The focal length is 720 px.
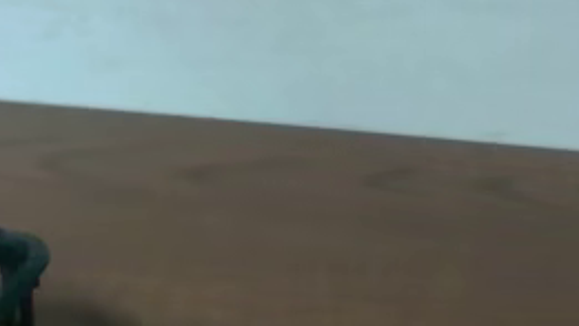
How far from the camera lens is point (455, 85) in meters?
0.572

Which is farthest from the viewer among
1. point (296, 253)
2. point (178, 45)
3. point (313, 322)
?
point (178, 45)

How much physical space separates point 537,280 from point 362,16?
24.5cm

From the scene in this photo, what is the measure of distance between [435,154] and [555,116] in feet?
0.333

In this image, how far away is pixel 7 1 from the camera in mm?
593

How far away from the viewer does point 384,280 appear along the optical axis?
0.424 meters

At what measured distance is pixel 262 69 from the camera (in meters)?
0.587

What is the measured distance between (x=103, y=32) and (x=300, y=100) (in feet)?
0.539

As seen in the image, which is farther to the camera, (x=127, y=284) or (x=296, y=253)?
(x=296, y=253)

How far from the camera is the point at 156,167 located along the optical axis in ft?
1.806

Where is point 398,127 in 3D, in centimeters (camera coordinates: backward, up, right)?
(-59.4, 2.8, 9.1)

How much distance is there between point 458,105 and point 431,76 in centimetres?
3.3

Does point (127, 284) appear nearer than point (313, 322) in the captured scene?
No

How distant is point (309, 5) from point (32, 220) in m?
0.253

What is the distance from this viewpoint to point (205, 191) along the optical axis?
0.517 metres

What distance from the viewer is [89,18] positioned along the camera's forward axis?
0.589 meters

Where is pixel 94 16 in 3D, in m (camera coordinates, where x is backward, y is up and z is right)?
(-0.588, 0.113, -0.150)

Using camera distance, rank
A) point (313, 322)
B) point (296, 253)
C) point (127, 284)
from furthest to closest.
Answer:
point (296, 253)
point (127, 284)
point (313, 322)

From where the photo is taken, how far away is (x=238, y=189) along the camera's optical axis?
52.1 cm

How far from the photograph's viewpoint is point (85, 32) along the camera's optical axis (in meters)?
0.594

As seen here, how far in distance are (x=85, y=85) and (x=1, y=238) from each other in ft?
1.115

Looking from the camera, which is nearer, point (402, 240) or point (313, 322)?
point (313, 322)

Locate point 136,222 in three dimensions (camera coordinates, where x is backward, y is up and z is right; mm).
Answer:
(-476, -40, -98)
